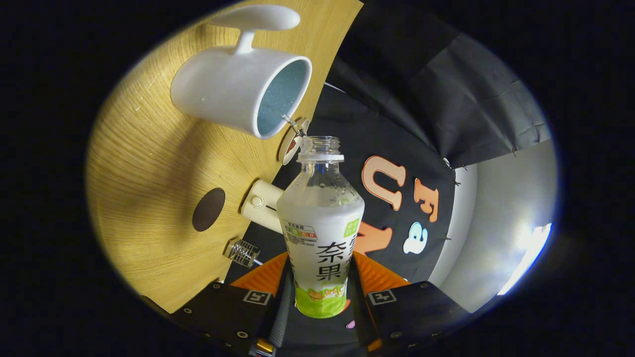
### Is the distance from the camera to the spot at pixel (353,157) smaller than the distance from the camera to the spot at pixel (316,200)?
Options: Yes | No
No

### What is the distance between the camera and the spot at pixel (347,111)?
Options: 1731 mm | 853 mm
853 mm

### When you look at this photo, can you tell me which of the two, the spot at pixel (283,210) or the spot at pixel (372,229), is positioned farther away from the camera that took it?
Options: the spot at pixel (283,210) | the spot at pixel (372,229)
the spot at pixel (372,229)

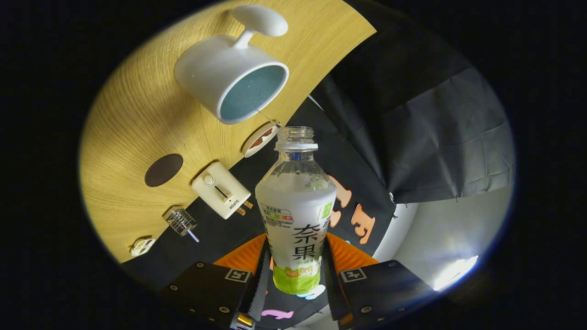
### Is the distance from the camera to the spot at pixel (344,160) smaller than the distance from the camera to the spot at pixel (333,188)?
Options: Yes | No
No

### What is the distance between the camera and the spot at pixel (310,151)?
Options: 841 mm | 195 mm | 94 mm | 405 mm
94 mm

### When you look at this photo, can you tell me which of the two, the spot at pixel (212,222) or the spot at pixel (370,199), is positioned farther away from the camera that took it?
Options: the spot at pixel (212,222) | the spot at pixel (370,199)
the spot at pixel (370,199)

